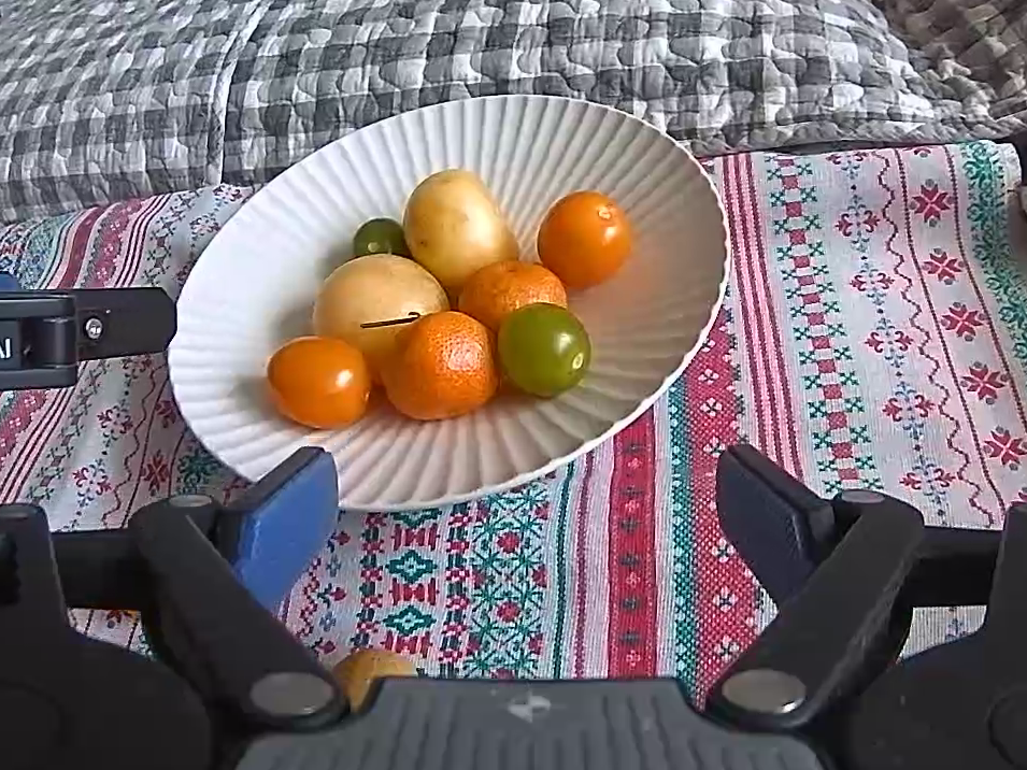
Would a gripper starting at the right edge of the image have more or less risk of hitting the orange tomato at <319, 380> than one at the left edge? Less.
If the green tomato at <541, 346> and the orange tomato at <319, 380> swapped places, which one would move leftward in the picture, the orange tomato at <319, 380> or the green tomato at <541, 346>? The green tomato.
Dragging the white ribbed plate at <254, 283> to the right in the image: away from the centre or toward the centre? Toward the centre.
